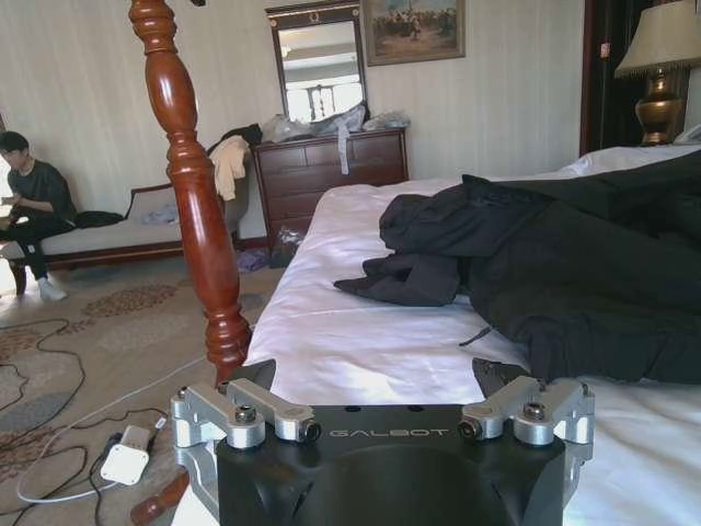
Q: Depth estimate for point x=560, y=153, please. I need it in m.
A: 3.803 meters
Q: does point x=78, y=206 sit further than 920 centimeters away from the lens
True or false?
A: false
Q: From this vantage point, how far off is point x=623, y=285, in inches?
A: 16.2 inches
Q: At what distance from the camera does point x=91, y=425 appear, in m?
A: 1.493 meters
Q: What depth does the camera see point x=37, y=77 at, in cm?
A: 359.0 centimeters
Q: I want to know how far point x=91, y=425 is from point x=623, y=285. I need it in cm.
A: 168.4 centimeters
